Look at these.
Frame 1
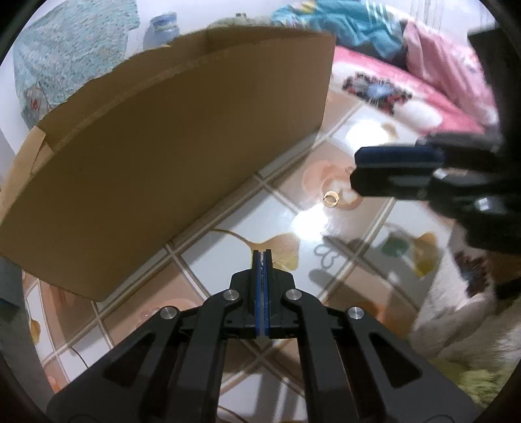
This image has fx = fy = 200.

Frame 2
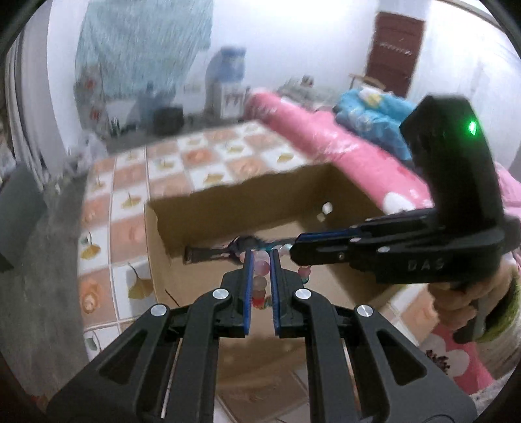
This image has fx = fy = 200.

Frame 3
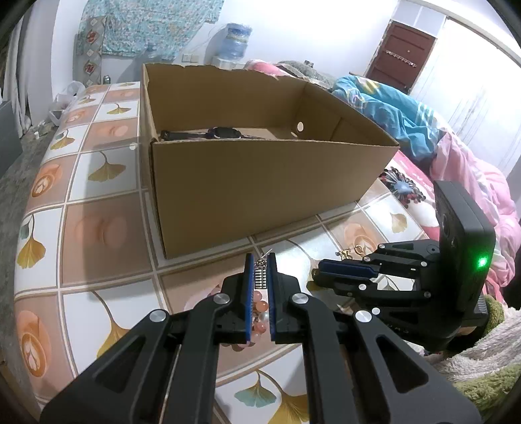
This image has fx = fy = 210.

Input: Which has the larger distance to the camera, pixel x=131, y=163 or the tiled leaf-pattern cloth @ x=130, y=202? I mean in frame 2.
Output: Pixel x=131, y=163.
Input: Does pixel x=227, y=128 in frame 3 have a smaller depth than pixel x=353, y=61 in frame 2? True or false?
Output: True.
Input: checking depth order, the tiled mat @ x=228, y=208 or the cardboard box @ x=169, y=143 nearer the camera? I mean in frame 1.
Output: The cardboard box.
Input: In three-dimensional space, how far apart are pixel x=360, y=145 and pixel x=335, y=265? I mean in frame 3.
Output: Around 4.4 in.
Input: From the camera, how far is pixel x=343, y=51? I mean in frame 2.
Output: Around 74.2 in.
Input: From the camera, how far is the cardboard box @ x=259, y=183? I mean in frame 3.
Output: Around 5.4 in.
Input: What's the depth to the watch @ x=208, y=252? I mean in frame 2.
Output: Around 11.6 in.
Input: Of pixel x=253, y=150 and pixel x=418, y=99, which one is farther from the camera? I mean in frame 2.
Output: Pixel x=418, y=99.
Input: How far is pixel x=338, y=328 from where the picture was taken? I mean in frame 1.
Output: Around 2.5 in.
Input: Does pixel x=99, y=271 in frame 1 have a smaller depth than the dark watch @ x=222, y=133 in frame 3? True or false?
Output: True.
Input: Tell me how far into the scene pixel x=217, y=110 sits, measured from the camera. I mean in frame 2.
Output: Around 71.5 in.
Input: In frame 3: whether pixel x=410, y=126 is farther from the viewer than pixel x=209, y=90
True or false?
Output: True.
